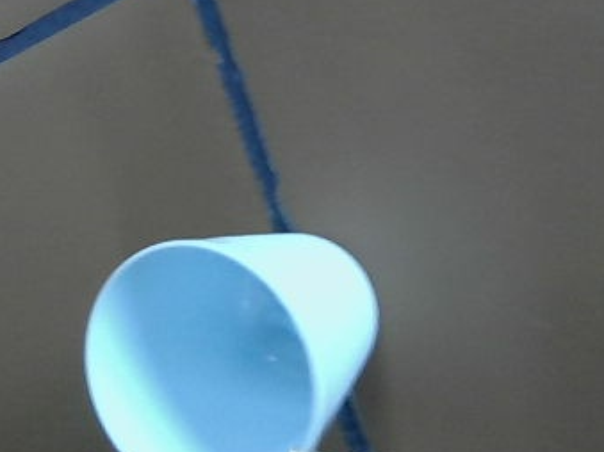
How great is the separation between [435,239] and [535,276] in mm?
35

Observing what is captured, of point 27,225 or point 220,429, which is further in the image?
point 27,225

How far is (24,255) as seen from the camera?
1.207 feet

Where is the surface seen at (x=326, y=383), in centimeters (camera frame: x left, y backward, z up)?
(-0.7, -23.4, -4.3)

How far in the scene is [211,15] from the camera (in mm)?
314

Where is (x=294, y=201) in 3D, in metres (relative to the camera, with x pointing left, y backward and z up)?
(0.003, -0.311, 0.009)

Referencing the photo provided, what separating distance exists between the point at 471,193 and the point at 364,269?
0.158 feet

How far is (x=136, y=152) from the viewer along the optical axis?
337 mm

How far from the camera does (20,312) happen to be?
37.3 centimetres

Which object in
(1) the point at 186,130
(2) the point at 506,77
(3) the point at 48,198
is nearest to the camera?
(2) the point at 506,77

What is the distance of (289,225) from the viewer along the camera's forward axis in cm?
31.4

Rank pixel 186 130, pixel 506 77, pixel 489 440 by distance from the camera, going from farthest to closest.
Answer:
1. pixel 186 130
2. pixel 489 440
3. pixel 506 77

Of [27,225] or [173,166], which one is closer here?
[173,166]

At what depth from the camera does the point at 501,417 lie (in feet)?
0.96

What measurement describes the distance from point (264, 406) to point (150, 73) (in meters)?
0.14

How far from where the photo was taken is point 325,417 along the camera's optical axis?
24.0cm

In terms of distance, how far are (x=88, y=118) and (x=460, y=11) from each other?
0.16m

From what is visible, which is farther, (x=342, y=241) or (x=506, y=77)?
(x=342, y=241)

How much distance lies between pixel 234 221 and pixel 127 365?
3.12 inches

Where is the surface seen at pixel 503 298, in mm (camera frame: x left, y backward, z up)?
(-68, -286, -24)

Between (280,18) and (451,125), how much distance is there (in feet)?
0.25

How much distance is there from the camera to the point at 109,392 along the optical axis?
0.852ft

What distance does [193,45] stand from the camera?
319 millimetres
